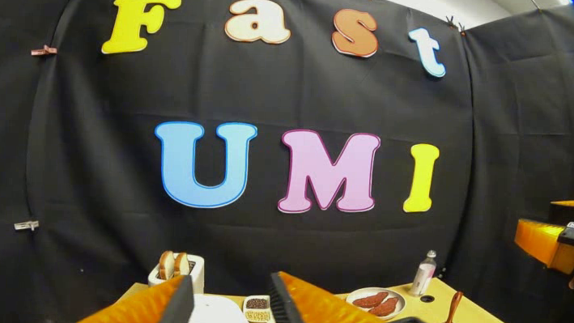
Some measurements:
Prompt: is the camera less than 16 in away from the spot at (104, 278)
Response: no

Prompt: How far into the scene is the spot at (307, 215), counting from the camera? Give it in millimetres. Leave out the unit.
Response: 848

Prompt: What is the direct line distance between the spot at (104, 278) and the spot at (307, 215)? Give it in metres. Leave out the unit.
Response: 0.782

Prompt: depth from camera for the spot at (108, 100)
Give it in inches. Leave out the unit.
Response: 27.3

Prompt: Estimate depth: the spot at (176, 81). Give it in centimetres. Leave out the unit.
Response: 74.9

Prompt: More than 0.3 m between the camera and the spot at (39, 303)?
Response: yes

